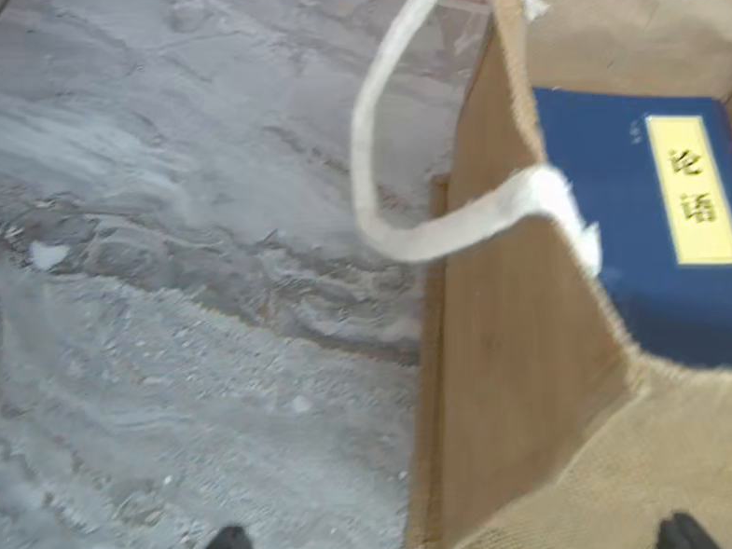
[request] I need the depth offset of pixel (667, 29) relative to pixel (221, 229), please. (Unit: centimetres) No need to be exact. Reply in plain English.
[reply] Approximately -13 cm.
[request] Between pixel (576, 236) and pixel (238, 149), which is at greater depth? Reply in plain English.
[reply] Farther: pixel (238, 149)
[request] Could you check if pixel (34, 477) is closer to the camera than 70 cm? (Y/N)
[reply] Y.
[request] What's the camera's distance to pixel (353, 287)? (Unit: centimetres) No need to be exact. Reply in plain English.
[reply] About 42 cm.
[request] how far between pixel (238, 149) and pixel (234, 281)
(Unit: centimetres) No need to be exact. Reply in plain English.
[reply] About 10 cm.
